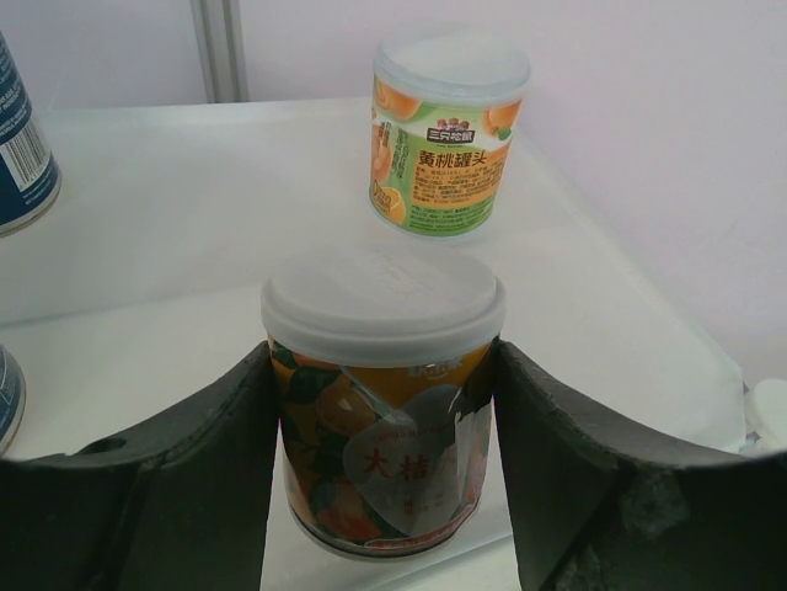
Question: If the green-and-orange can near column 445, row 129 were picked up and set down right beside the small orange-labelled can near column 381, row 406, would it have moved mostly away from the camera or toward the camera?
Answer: toward the camera

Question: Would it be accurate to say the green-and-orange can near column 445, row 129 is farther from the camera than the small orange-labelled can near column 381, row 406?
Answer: yes

